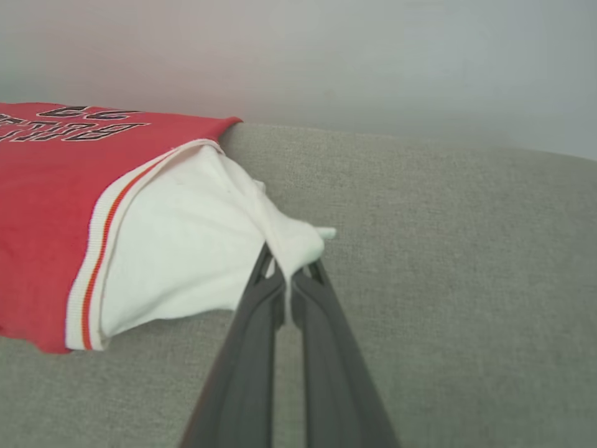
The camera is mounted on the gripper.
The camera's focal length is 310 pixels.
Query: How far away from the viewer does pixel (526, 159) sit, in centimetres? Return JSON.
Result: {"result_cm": 25.9}
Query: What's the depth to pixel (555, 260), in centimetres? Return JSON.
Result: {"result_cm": 20.8}
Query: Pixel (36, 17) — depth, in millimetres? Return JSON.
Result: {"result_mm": 317}
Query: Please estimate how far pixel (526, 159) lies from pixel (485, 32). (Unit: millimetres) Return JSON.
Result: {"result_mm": 158}
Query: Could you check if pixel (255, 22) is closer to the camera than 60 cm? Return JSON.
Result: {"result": true}
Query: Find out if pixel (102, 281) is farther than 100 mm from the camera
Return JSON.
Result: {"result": true}
